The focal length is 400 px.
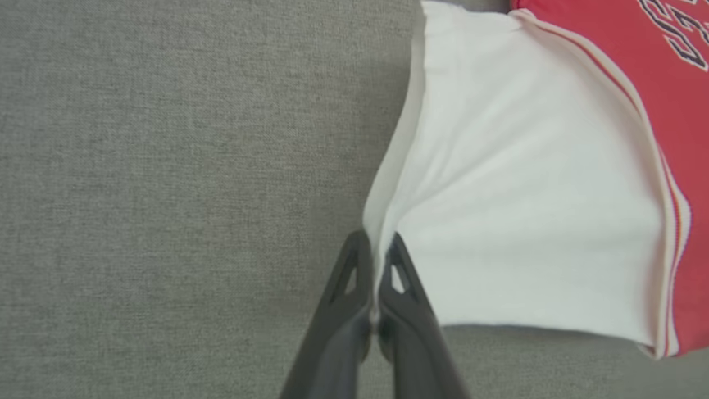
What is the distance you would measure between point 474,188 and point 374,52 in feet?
0.288

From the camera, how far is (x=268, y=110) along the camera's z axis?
180 millimetres

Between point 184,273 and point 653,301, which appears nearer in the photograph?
point 184,273

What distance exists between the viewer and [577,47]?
199mm

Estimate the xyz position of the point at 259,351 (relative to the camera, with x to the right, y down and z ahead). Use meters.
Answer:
(-0.040, 0.063, 0.164)

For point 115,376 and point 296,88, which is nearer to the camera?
point 115,376

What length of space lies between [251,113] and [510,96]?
11.5 cm

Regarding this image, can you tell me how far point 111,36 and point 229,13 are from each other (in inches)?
2.00

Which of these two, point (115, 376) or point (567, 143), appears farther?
point (567, 143)

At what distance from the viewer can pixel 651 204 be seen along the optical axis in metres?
0.185

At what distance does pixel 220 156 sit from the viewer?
0.563 feet

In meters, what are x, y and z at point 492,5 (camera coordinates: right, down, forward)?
(0.077, -0.109, 0.225)

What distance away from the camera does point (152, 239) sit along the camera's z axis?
160 mm

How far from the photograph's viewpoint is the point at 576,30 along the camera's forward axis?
8.90 inches

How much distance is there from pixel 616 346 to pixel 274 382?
17.9 cm

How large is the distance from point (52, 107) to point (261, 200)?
0.294 ft

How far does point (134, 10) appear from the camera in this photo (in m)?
0.176

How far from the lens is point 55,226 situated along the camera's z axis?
0.152 meters

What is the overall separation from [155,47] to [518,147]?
16.2cm

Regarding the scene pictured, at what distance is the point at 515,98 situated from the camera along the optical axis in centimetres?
17.9

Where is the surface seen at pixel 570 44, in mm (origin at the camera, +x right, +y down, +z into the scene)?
(108, -77, 199)
